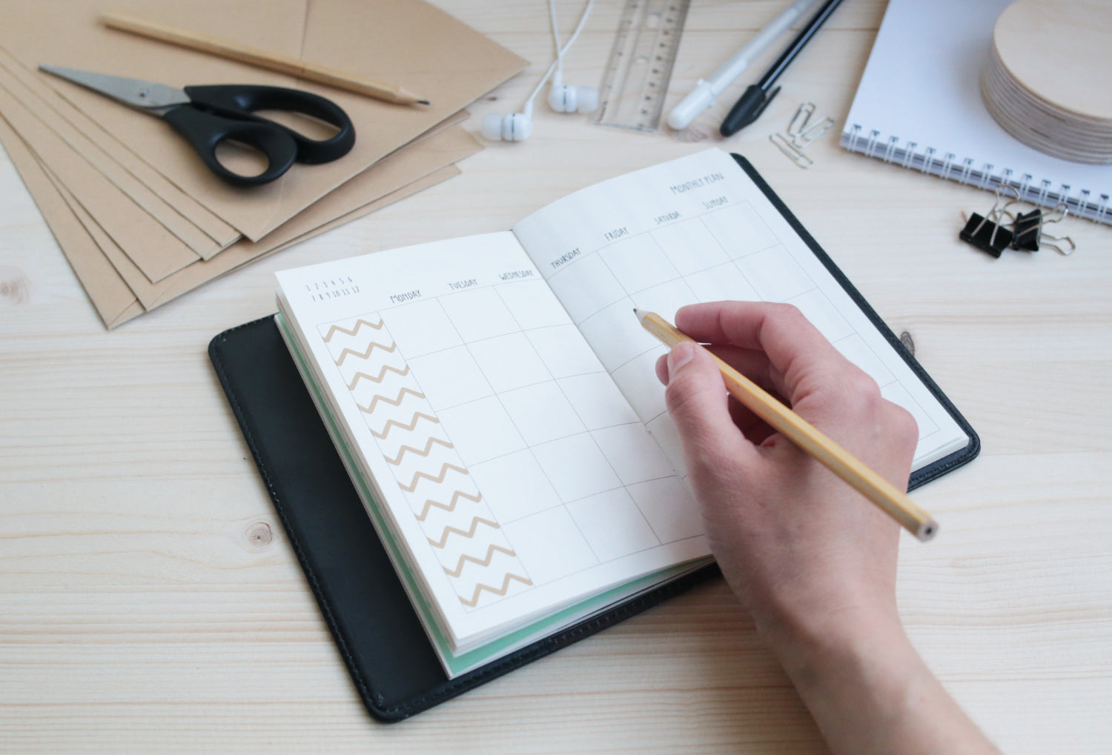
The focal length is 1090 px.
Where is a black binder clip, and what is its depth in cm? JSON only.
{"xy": [990, 227], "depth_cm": 57.1}
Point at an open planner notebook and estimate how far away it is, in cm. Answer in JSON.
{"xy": [555, 394], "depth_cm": 47.5}
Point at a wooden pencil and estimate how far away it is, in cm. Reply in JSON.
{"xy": [262, 58], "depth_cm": 59.0}
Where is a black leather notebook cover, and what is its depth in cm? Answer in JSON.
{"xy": [353, 539], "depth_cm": 45.0}
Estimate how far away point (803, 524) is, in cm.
41.1
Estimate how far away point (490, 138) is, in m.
0.599
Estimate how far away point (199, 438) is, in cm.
48.1
